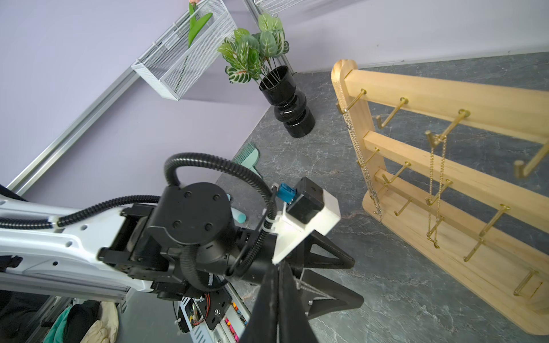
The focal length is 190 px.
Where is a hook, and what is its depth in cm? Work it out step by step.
Location: (435, 138)
Edge pixels: (429, 140), (470, 114)
Span in the image = sqrt((470 - 429)^2 + (140 - 114)^2) = 49 px
True span ≈ 3.3 cm
Distance from the camera = focal length * true span / span in the image = 190 * 3.3 / 49 = 12.8 cm
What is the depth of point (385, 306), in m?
0.296
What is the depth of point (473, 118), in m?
0.126
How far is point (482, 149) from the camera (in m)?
0.337
